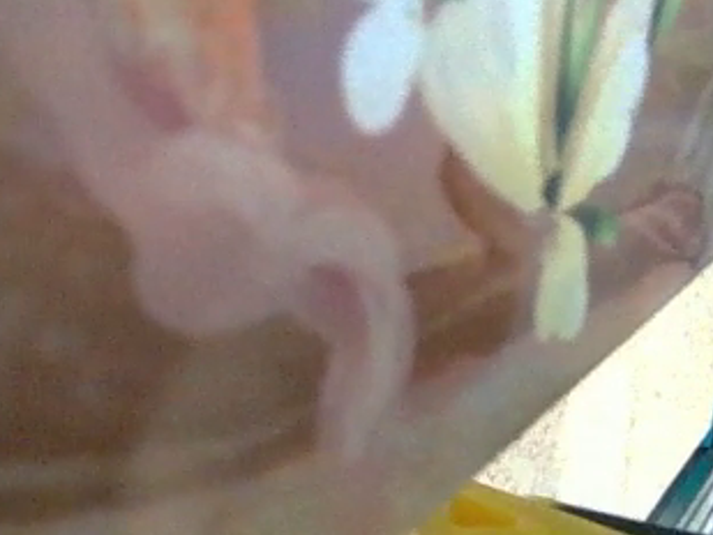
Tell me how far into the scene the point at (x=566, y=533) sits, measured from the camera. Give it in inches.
The point at (x=566, y=533) sits about 3 inches away.
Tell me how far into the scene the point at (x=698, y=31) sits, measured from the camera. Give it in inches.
The point at (x=698, y=31) sits about 3 inches away.
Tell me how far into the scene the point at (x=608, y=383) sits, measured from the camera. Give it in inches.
The point at (x=608, y=383) sits about 15 inches away.
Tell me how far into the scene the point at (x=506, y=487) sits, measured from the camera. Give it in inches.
The point at (x=506, y=487) sits about 12 inches away.
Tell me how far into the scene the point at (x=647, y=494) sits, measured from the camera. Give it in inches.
The point at (x=647, y=494) sits about 19 inches away.
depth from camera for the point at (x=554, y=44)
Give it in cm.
6 centimeters or so.
